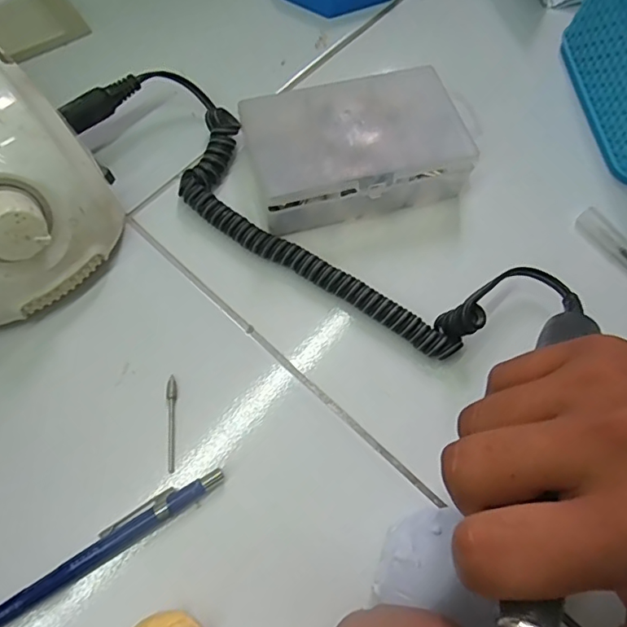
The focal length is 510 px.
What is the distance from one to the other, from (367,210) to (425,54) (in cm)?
13.4

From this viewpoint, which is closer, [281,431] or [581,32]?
[281,431]

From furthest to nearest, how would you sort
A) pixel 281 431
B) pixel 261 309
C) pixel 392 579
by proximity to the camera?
1. pixel 261 309
2. pixel 281 431
3. pixel 392 579

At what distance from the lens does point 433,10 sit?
349mm

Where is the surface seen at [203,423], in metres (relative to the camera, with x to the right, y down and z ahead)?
(-0.054, 0.054, 0.248)

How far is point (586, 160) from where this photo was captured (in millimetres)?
315

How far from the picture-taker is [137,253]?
0.910 ft

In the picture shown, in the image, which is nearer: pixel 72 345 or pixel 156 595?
pixel 156 595

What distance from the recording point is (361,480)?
23.8 centimetres

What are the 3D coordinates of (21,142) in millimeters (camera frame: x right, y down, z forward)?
(-127, -74, 220)

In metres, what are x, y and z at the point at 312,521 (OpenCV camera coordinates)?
(-0.001, 0.094, 0.228)

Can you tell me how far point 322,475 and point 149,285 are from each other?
0.439 feet

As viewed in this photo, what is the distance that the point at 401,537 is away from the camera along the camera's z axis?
8.28 inches

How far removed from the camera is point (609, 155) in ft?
1.005

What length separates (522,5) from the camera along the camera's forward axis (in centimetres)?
35.9

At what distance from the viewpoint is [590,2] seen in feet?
1.010

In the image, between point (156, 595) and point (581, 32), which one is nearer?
point (156, 595)

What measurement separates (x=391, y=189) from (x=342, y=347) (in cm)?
8.8

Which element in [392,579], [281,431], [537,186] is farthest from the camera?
[537,186]

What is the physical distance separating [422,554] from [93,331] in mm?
188

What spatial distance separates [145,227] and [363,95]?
5.59 inches

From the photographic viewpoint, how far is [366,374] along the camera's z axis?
25.9cm

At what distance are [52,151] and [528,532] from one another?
0.785ft
